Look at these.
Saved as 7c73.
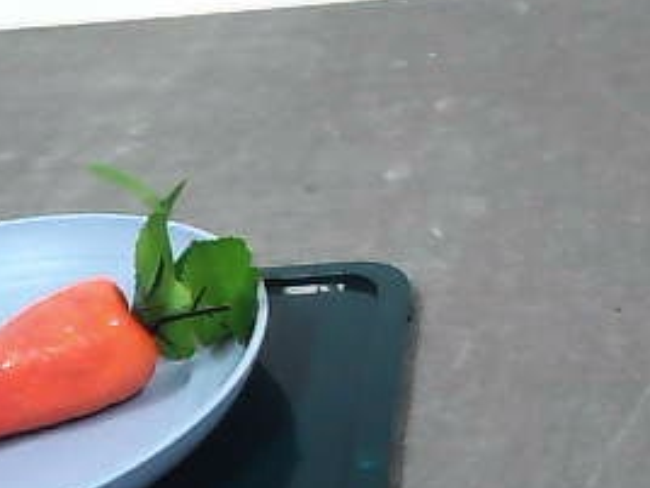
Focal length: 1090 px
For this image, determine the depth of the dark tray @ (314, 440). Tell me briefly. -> 33.5 centimetres, roughly.
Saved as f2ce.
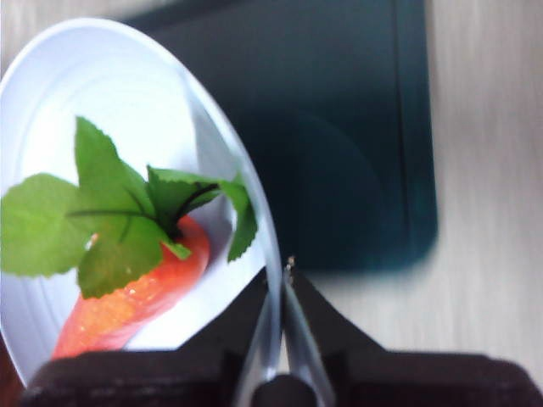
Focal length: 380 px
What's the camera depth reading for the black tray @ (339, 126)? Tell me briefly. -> About 19.2 centimetres from the camera.
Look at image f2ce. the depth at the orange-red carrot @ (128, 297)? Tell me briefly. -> Close to 15.7 centimetres.
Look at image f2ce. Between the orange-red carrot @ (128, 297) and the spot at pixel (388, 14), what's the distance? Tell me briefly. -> Around 17.2 centimetres.
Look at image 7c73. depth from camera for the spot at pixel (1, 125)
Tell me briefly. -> Somewhere near 64.4 centimetres.
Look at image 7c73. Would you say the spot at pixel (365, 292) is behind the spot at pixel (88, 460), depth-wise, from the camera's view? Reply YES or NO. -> YES.
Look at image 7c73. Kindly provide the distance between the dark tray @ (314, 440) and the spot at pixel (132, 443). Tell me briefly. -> approx 5.7 centimetres
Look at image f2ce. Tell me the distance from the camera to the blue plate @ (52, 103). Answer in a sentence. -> I'd say 18.4 centimetres.
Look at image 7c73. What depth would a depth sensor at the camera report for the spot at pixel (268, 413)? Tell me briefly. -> 35.3 centimetres or so.
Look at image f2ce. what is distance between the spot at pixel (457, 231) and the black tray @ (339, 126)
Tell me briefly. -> roughly 7.4 centimetres
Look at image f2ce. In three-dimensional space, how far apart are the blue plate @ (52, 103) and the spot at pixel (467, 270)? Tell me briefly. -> Best guess: 20.9 centimetres.
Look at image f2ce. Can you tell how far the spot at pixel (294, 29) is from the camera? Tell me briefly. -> Somewhere near 20.0 centimetres.
